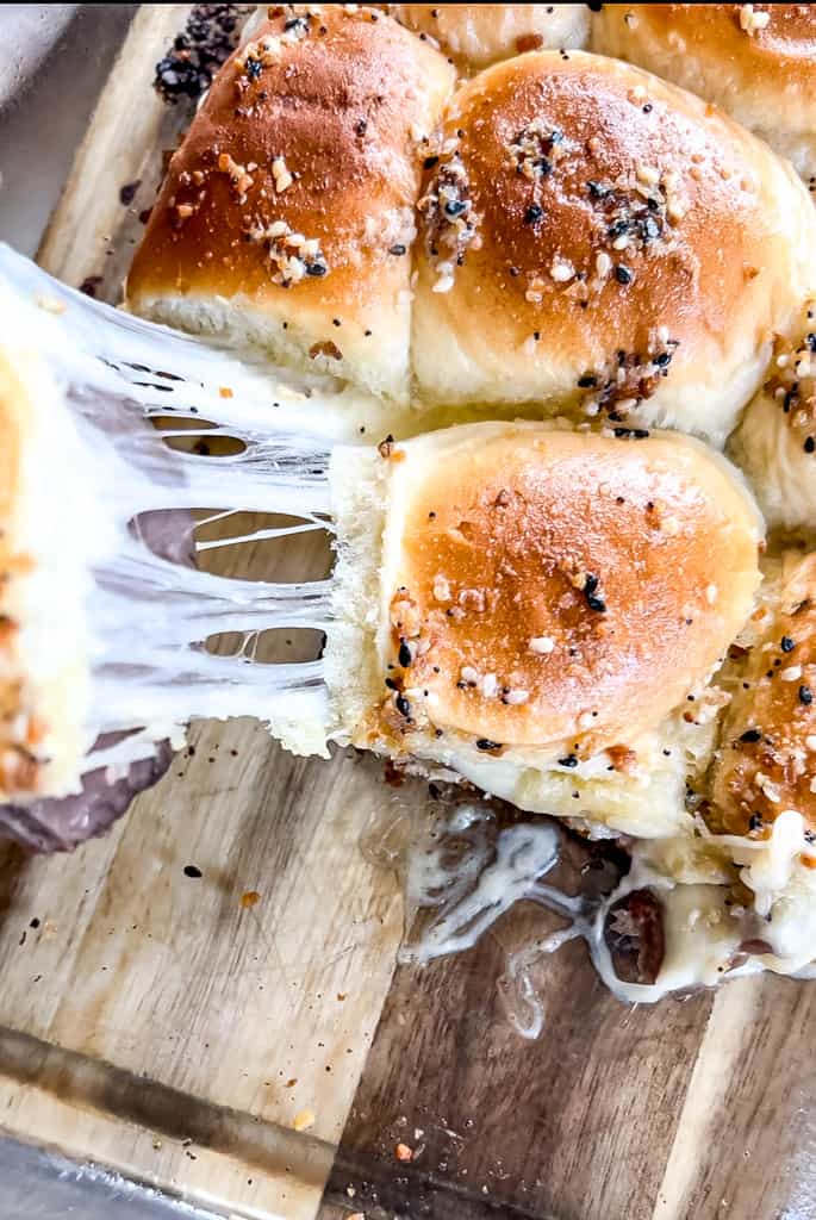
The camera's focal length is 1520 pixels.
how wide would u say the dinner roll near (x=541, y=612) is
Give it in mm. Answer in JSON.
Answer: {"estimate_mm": 60}
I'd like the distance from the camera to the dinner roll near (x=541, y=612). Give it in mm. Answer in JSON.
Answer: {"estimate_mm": 227}
